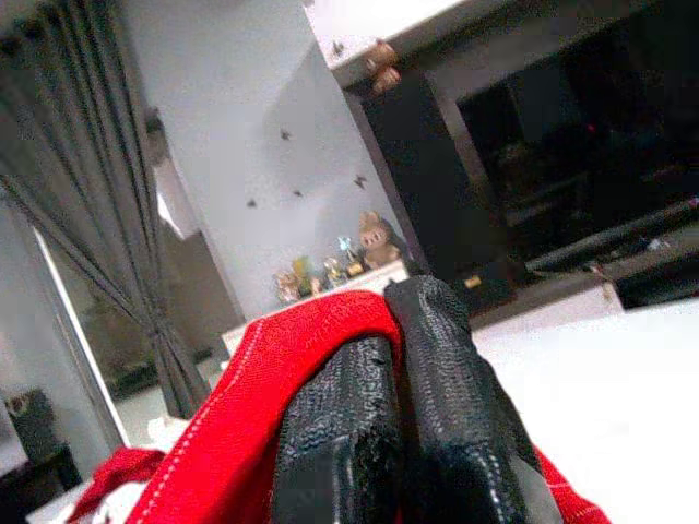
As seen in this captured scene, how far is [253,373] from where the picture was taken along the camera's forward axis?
0.223 feet

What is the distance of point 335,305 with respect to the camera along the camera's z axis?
76 millimetres

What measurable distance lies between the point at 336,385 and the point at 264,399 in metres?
0.011

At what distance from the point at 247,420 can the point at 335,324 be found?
0.064 feet

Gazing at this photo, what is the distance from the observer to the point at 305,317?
0.075 metres

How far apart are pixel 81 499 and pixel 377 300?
806 millimetres

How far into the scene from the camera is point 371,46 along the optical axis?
1316 millimetres

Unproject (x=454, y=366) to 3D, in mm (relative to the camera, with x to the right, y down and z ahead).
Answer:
(15, 16, 64)

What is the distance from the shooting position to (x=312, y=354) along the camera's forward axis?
0.068 metres

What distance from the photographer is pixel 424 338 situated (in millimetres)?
71

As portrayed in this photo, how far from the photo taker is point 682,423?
1.390 feet

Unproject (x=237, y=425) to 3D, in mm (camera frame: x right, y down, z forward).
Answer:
(-16, 24, 63)

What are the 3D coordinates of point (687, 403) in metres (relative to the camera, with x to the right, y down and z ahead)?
(0.345, 0.149, 0.448)

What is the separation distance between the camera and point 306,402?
63 millimetres

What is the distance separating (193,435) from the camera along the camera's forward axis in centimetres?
6.3
